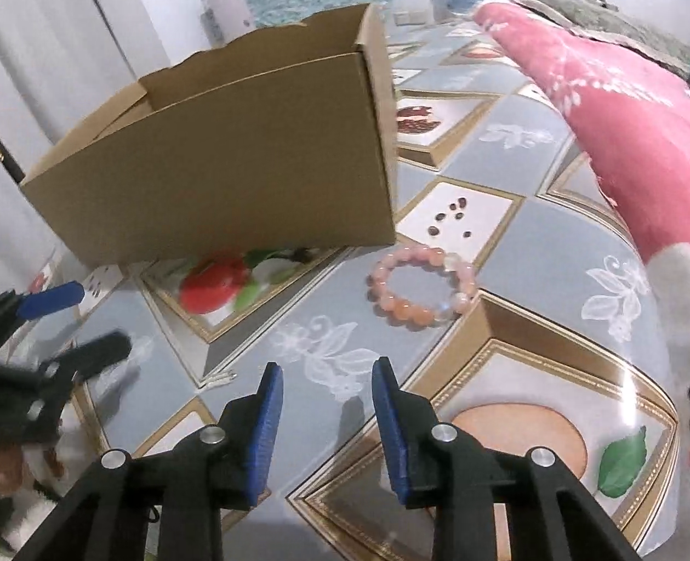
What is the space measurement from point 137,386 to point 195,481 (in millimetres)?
148

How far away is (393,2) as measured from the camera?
1.454m

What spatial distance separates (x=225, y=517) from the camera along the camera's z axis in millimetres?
118

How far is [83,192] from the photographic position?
17.7 cm

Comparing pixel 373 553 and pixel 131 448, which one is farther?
pixel 131 448

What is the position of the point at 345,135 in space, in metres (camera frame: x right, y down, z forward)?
(0.001, -0.065, 0.140)

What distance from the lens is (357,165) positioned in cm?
15.4

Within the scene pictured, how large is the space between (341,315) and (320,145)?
0.086 m

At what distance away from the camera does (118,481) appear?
0.054m

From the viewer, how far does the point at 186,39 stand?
4.576ft

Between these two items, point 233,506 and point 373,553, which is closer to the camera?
point 233,506

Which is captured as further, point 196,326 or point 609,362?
point 196,326

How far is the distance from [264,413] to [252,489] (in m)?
0.028

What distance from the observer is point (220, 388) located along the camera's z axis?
162 millimetres

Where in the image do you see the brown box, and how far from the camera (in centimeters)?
(229, 146), 14.8 centimeters

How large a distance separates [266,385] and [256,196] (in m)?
0.110

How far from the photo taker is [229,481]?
0.063m

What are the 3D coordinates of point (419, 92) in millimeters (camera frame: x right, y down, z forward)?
(85, -208, 327)
